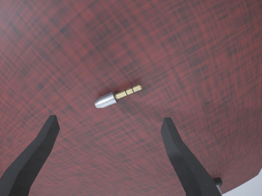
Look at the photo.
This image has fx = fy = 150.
Question: What's the difference between how far pixel (19, 127) is and how far pixel (96, 88) is from the camera? (in cm) Reply in plain English.
Answer: The difference in camera distance, pixel (19, 127) minus pixel (96, 88), is 3.0 cm.

Question: depth of the plug near (114, 96)
(in cm) Reply in plain English.
Answer: The camera sees the plug near (114, 96) at a depth of 15.5 cm.

Question: Is pixel (61, 77) nearer to the point the photo was taken from than pixel (48, 43)?
Answer: No

Question: the depth at pixel (94, 88)? (in cm) Reply in plain English.
Answer: Pixel (94, 88) lies at roughly 15.7 cm from the camera.

Question: Which is nearer to the camera, would you say: pixel (92, 37) or pixel (90, 73)? Reply in plain English.
Answer: Comparing pixel (92, 37) with pixel (90, 73), the nearer to the camera is pixel (92, 37).

